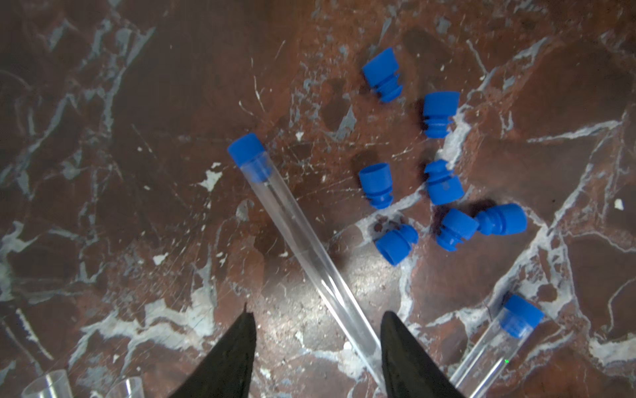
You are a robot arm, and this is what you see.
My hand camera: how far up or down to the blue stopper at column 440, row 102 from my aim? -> Up by 7.8 centimetres
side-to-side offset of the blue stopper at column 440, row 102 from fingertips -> Right by 6.0 centimetres
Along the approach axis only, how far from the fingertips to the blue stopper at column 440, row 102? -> 5.5 centimetres
